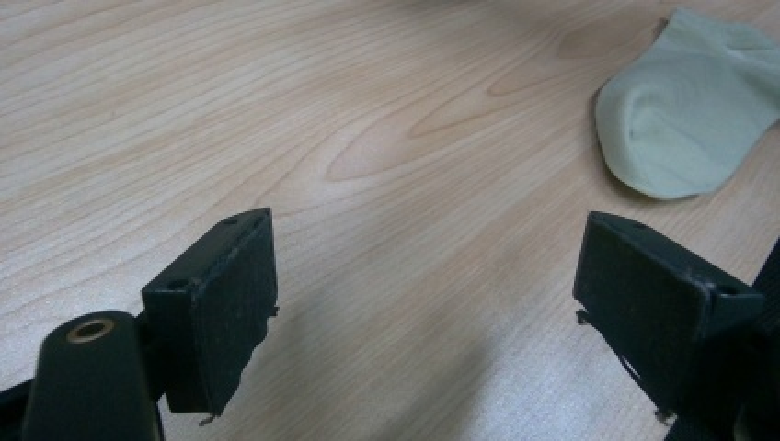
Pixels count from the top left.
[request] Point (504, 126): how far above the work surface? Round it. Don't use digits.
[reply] Zero centimetres.
